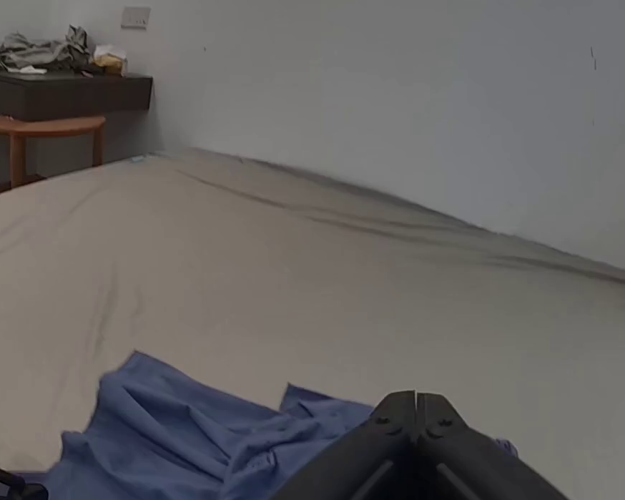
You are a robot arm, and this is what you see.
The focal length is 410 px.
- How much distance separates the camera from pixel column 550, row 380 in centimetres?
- 56 centimetres
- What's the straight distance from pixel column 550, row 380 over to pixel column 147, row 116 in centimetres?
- 174 centimetres
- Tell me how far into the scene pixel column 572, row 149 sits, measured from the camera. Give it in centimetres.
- 106 centimetres
